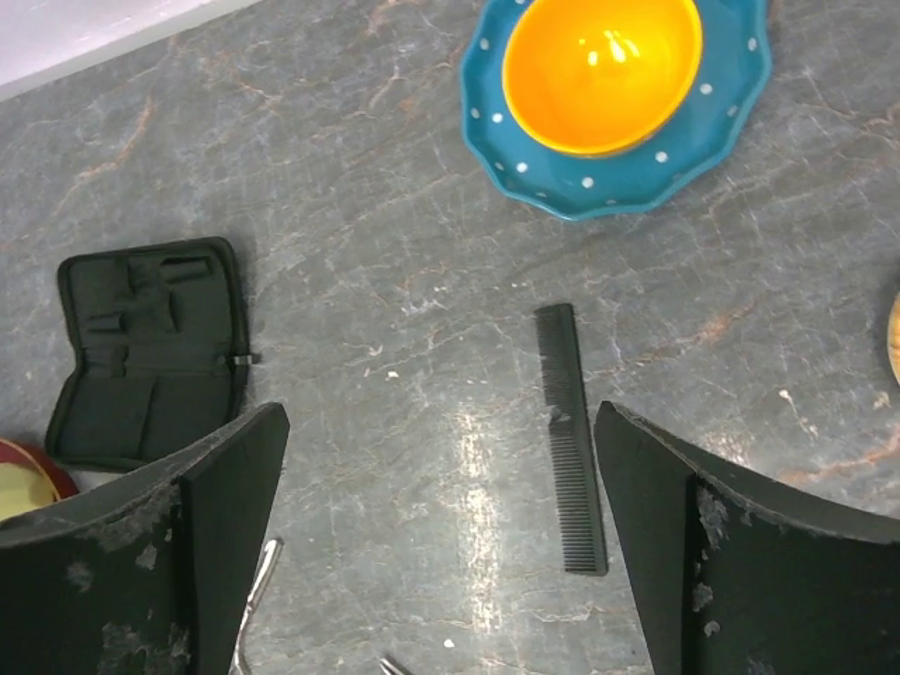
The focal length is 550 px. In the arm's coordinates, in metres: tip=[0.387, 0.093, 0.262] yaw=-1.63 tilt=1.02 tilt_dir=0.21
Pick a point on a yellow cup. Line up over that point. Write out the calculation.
Yellow cup: at (598, 71)
Spot straight below the gripper: (582, 401)
Gap right in the picture ≈ 0.023 m
Gap up in the picture ≈ 0.207 m
Picture right, in the arm's axes = (cos(yaw), sin(yaw)) = (cos(-1.63), sin(-1.63)) = (-0.059, -0.998)
Picture up, in the arm's axes = (-sin(yaw), cos(yaw)) = (0.998, -0.059)
Move = gap right × picture right + gap up × picture up = 0.023 × (-0.059, -0.998) + 0.207 × (0.998, -0.059) = (0.205, -0.035) m
Goal = tip + move = (0.387, 0.093) + (0.205, -0.035) = (0.592, 0.058) m
Distance to move = √(0.205² + (-0.035)²) = 0.208 m
Lined up to begin with (within 0.02 m)? 0.208 ≥ 0.02, so no
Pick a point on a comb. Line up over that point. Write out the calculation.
Comb: at (557, 336)
Spot straight below the gripper: (582, 401)
Gap right in the picture ≈ -0.016 m
Gap up in the picture ≈ 0.044 m
Picture right, in the arm's axes = (cos(yaw), sin(yaw)) = (cos(-1.63), sin(-1.63)) = (-0.059, -0.998)
Picture up, in the arm's axes = (-sin(yaw), cos(yaw)) = (0.998, -0.059)
Move = gap right × picture right + gap up × picture up = -0.016 × (-0.059, -0.998) + 0.044 × (0.998, -0.059) = (0.045, 0.013) m
Goal = tip + move = (0.387, 0.093) + (0.045, 0.013) = (0.432, 0.106) m
Distance to move = √(0.045² + 0.013²) = 0.047 m
Lined up to begin with (within 0.02 m)? 0.047 ≥ 0.02, so no
